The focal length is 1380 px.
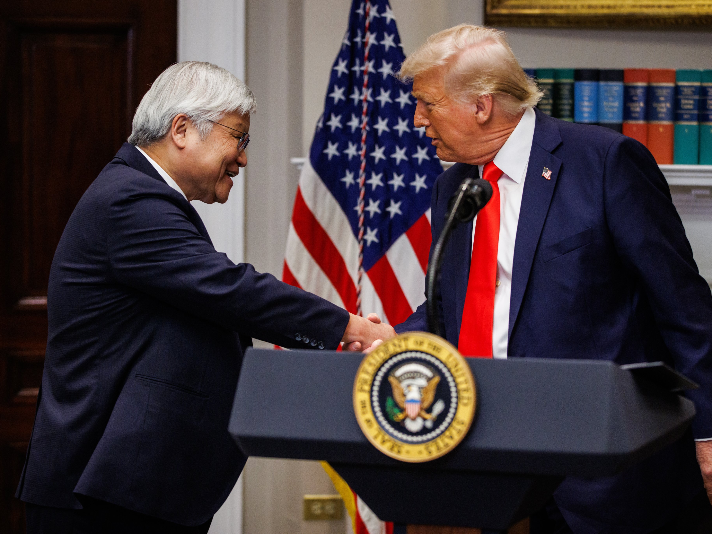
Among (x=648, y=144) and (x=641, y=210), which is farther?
(x=648, y=144)

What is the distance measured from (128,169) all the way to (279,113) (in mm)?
3008

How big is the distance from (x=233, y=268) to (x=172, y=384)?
0.28 m

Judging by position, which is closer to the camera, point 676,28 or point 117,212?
point 117,212

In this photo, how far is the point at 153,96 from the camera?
10.5 feet

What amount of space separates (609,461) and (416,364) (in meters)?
0.21

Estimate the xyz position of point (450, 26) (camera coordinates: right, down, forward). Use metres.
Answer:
(0.39, -1.00, 5.74)

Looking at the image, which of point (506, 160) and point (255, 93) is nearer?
point (506, 160)

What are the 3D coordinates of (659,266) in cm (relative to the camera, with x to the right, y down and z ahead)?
(56, 0, 257)

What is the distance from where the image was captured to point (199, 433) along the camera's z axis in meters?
2.84

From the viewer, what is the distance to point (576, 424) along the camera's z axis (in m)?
1.35

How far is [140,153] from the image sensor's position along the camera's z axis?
3.12 m

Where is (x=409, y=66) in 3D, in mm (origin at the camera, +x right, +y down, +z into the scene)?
(123, -462, 3187)

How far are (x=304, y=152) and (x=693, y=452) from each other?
132 inches

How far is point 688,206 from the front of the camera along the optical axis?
569cm

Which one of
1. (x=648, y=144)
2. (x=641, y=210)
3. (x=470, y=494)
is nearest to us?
(x=470, y=494)

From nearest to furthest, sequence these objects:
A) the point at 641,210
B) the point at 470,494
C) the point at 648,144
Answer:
the point at 470,494 → the point at 641,210 → the point at 648,144

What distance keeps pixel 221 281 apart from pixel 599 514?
89cm

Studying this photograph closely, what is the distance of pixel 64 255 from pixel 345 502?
9.01 ft

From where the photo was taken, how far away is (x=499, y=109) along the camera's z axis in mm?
3020

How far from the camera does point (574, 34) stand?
5758 millimetres

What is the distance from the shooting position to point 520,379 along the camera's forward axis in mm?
1377

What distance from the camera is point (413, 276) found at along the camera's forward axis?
17.6 ft
